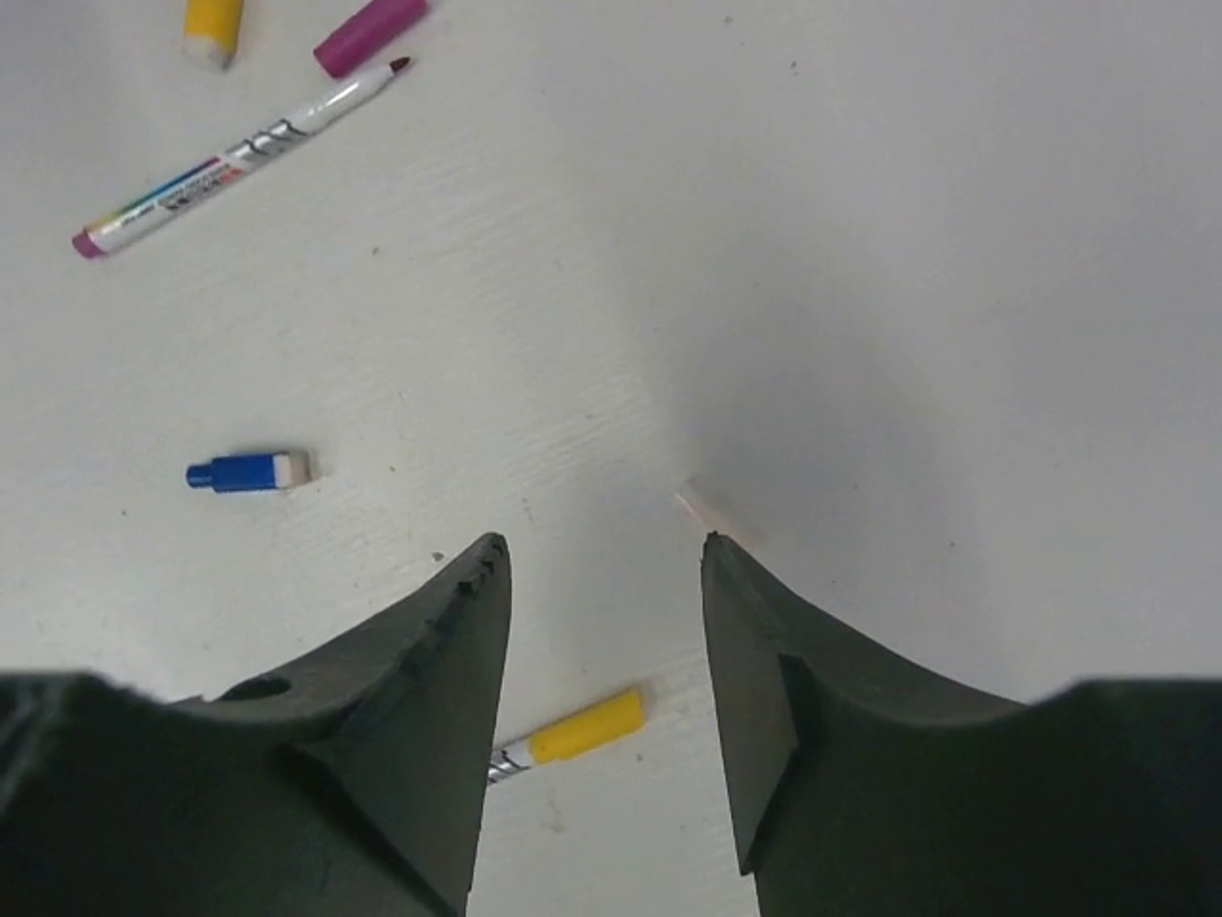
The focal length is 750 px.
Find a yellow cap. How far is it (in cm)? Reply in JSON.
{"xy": [617, 717], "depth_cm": 25.5}
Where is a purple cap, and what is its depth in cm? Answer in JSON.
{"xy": [337, 58], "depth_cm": 25.3}
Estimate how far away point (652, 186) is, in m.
0.254
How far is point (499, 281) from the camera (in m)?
0.259
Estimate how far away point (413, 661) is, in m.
0.084
